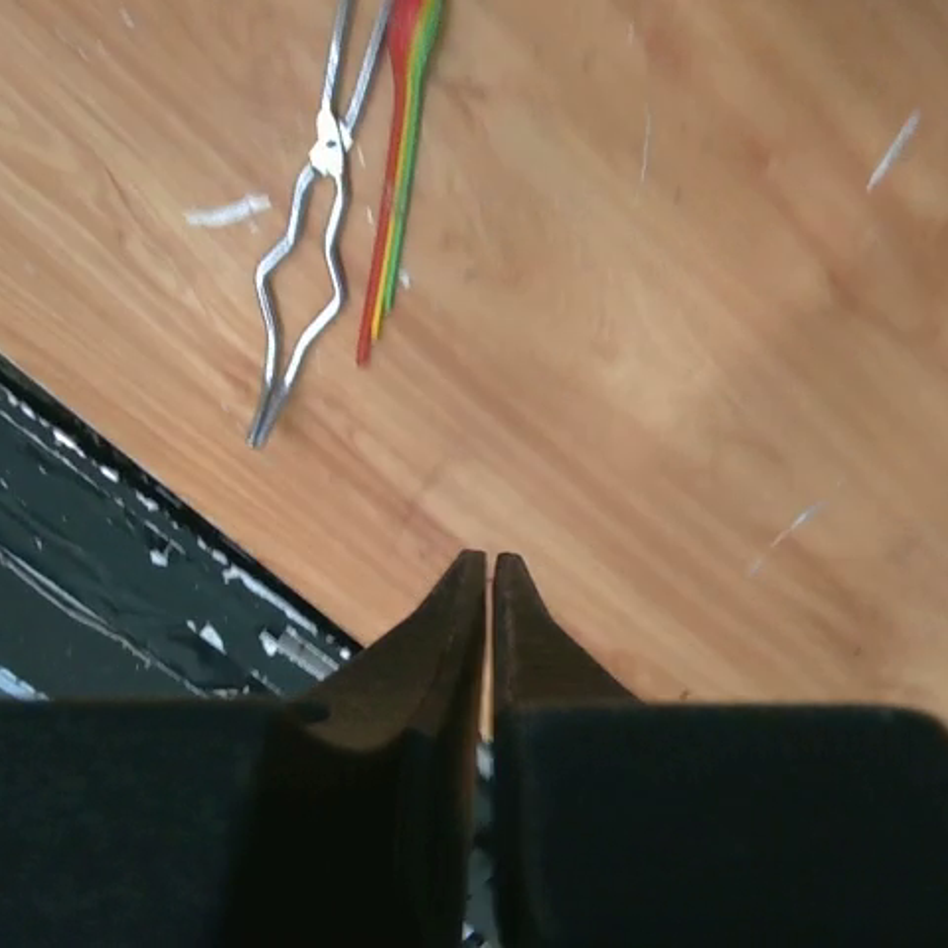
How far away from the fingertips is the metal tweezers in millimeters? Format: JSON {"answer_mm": 204}
